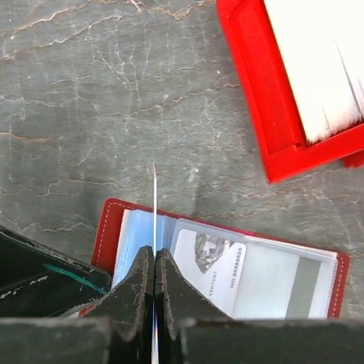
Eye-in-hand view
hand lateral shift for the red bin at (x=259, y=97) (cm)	right 6.0
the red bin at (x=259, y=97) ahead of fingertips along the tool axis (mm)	96
